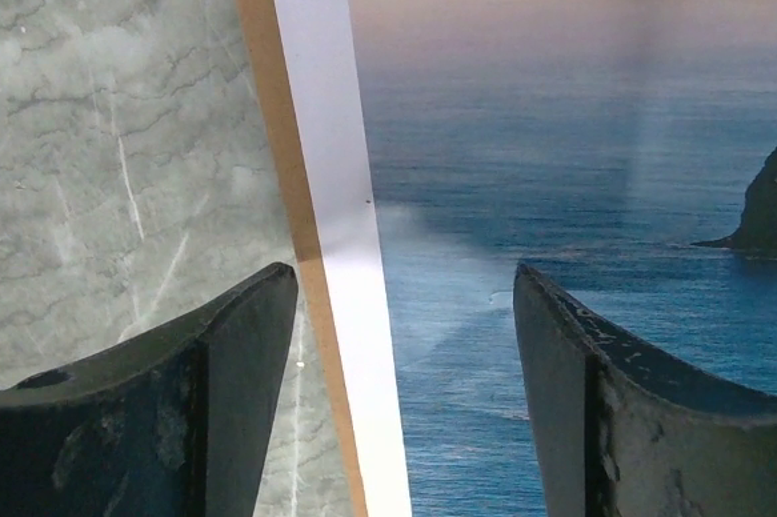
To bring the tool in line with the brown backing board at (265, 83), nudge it left.
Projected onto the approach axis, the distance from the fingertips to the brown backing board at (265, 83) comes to 29 millimetres.
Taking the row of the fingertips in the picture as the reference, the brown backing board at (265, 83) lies above it.
